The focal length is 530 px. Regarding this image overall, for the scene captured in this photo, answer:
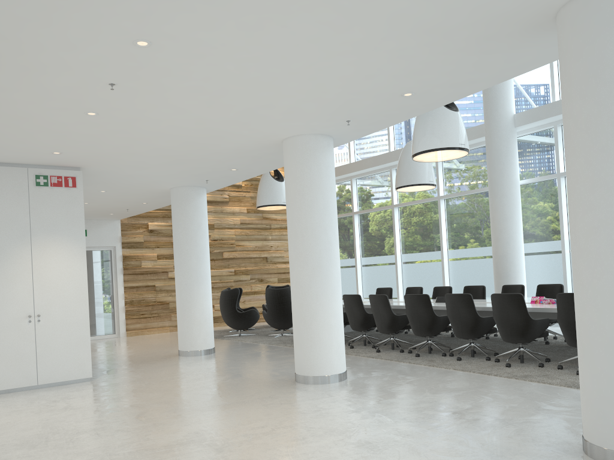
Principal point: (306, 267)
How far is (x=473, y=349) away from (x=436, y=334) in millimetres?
605

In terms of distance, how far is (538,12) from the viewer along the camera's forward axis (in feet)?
12.3

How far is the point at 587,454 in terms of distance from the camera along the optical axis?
144 inches

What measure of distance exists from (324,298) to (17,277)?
419 cm

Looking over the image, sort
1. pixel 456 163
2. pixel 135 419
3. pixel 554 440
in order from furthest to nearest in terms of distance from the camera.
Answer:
pixel 456 163, pixel 135 419, pixel 554 440

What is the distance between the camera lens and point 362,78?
4.80 meters

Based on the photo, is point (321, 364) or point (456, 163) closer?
point (321, 364)

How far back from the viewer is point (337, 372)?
6.61m

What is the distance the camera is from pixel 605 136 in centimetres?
342

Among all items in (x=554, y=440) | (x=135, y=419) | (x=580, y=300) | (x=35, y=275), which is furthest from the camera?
(x=35, y=275)

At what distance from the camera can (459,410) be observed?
4.99m

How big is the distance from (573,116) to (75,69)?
377 cm

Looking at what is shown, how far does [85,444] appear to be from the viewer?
15.0 ft

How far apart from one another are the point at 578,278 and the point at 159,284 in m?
12.4

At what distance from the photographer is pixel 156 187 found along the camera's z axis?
963 centimetres

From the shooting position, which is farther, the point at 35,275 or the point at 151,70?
the point at 35,275

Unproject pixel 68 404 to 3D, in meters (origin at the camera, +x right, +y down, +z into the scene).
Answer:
(-2.78, 1.61, 6.19)

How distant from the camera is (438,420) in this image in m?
4.71

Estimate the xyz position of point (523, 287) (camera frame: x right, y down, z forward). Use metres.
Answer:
(3.88, 0.38, 9.55)

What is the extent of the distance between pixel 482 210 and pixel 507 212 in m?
1.49

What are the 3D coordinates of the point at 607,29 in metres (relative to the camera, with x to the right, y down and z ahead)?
(1.92, -1.52, 3.40)

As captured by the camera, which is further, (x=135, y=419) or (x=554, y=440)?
(x=135, y=419)

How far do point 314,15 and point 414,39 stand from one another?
0.90 meters
